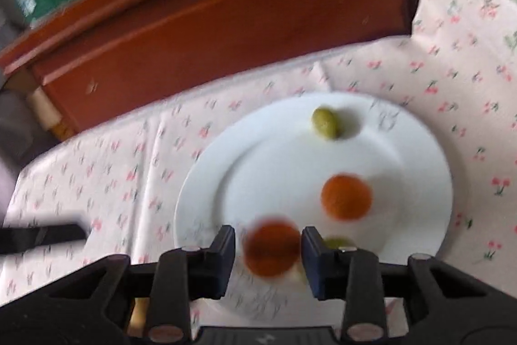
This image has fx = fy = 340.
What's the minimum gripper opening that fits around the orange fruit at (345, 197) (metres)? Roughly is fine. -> 0.03 metres
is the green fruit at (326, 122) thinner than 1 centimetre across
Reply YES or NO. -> NO
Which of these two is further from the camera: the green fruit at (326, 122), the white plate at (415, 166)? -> the green fruit
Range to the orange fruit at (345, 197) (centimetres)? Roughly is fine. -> 21 centimetres
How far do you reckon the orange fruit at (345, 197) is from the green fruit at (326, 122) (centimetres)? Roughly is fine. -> 8 centimetres
